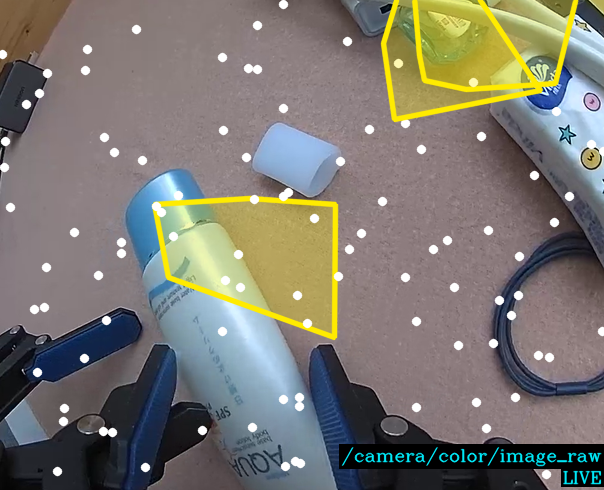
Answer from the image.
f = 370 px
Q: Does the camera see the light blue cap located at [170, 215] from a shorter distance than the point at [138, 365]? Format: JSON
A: {"estimate": true}
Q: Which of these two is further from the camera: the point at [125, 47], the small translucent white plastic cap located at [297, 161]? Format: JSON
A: {"estimate": "point at [125, 47]"}
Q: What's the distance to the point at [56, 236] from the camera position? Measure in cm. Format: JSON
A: {"estimate_cm": 20.8}
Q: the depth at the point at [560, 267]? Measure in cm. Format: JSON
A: {"estimate_cm": 10.1}
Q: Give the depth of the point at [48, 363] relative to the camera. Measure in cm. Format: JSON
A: {"estimate_cm": 12.9}
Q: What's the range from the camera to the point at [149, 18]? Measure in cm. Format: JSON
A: {"estimate_cm": 20.8}
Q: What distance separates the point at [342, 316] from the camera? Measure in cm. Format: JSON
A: {"estimate_cm": 12.9}
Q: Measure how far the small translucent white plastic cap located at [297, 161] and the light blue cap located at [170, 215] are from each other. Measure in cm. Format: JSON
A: {"estimate_cm": 4.9}
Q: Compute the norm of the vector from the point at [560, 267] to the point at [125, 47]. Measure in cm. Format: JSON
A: {"estimate_cm": 27.6}
